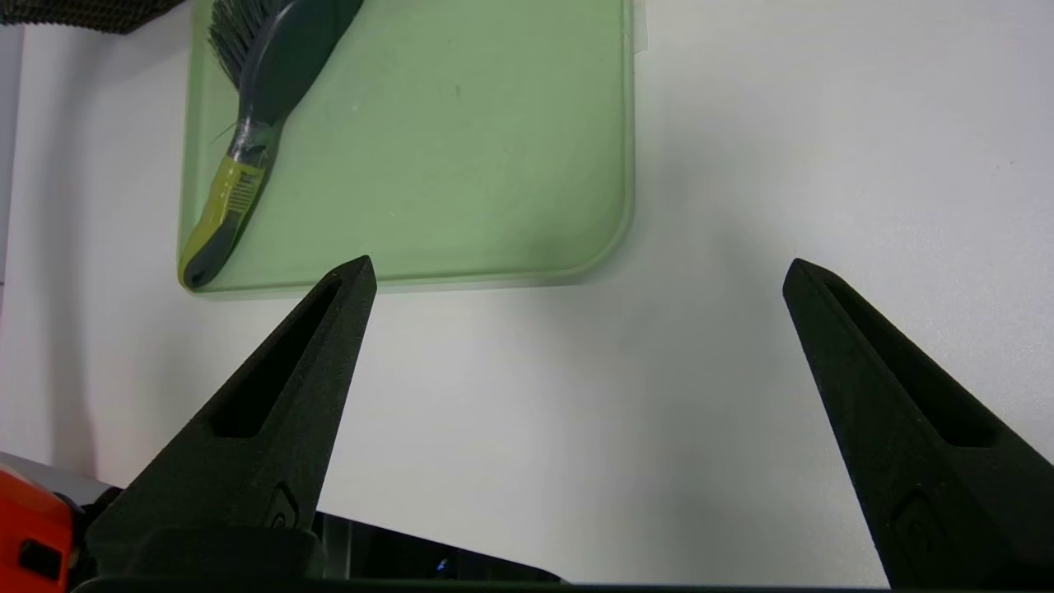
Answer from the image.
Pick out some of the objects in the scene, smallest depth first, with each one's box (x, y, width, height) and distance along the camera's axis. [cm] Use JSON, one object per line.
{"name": "green plastic tray", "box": [179, 0, 454, 292], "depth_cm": 31.2}
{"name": "green handled brush", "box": [179, 0, 184, 289], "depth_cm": 33.9}

